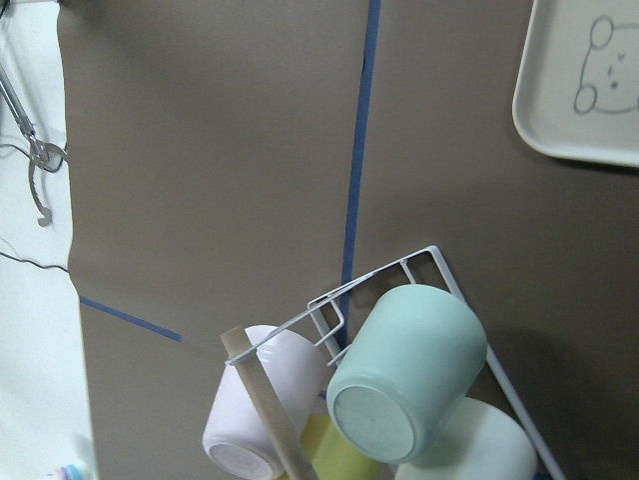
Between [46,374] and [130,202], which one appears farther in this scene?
[46,374]

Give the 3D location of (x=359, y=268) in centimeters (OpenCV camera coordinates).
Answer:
(3.5, 2.2, 40.5)

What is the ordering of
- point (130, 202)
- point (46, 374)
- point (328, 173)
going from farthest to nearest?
1. point (46, 374)
2. point (130, 202)
3. point (328, 173)

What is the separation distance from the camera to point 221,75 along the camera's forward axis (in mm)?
444

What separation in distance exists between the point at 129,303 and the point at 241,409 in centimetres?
33.8

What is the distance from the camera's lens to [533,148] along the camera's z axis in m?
0.318

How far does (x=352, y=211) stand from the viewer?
1.306 ft

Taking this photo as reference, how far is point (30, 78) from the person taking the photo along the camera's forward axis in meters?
0.772

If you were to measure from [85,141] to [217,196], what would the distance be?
0.216m

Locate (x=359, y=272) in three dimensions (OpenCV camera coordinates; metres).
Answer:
(0.035, 0.026, 0.406)

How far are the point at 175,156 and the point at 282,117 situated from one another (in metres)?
0.142

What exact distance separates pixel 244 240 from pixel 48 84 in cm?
52.8

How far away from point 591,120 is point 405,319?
0.592 feet

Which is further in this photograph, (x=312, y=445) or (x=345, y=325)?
(x=345, y=325)

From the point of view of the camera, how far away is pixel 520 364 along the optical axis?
1.147 ft

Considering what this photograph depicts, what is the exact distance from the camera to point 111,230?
0.568 meters

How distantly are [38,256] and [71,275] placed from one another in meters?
0.306

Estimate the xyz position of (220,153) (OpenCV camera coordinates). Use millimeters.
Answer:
(-99, -88, 461)

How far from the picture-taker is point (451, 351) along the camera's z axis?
0.249m

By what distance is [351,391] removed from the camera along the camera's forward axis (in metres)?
0.233

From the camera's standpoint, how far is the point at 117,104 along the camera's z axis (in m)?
0.524

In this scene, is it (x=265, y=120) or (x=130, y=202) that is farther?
(x=130, y=202)

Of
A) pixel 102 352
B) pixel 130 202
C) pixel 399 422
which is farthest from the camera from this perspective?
pixel 102 352
